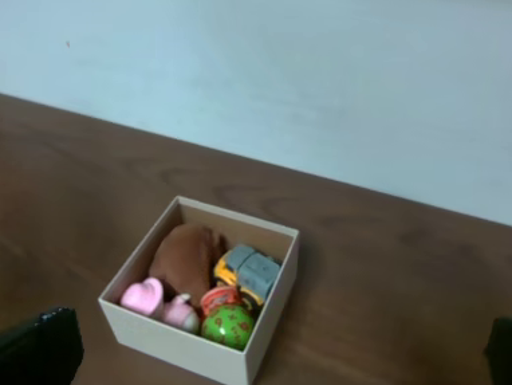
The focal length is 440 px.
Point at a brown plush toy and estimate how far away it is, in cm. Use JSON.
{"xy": [190, 252], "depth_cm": 58.3}
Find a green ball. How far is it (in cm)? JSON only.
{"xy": [228, 322], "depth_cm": 52.5}
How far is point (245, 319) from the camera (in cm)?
53.1
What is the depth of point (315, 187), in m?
0.798
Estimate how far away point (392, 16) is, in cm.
56.9
